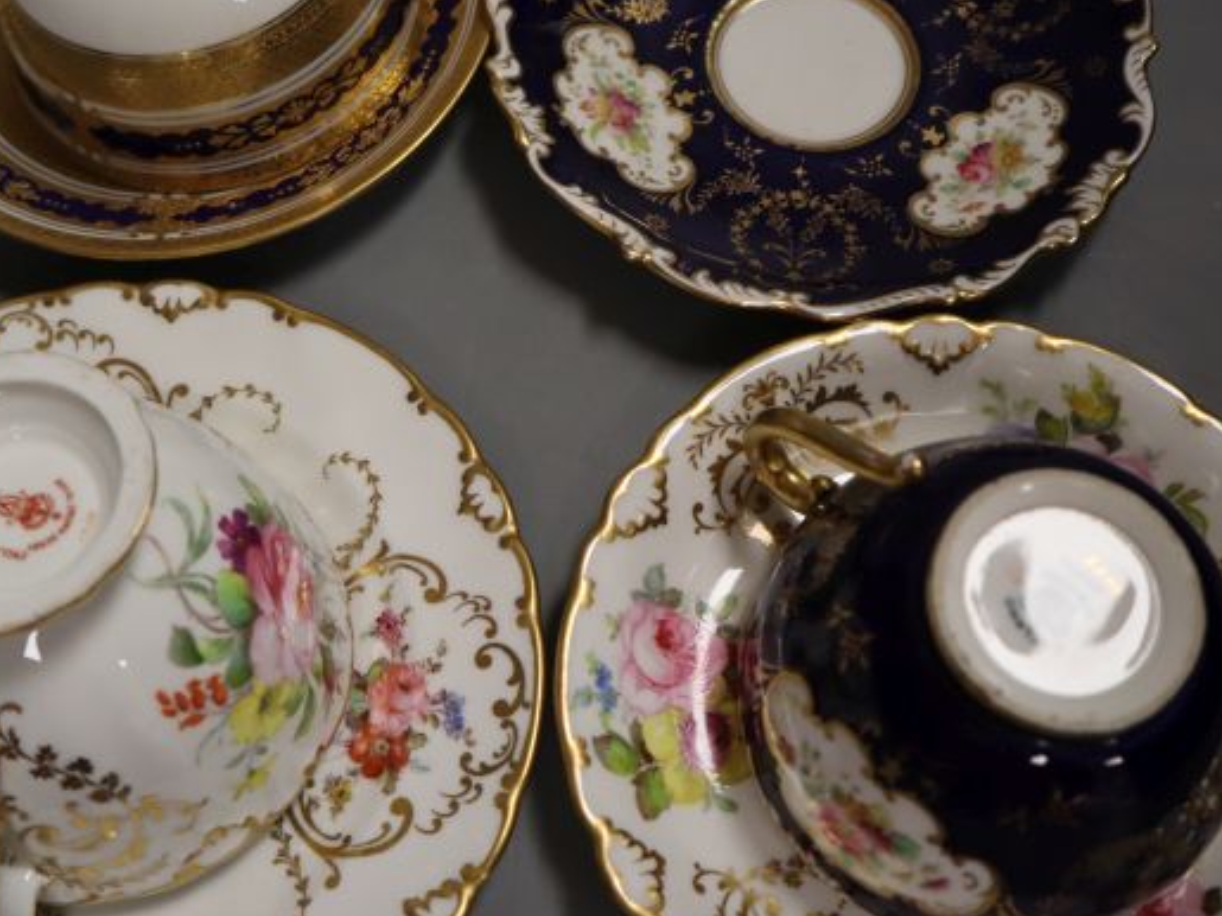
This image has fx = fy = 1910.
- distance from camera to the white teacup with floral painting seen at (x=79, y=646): 290 mm
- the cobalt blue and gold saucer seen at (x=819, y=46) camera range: 443 mm
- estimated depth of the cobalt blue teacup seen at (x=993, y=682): 292 mm
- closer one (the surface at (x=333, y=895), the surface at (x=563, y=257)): the surface at (x=333, y=895)
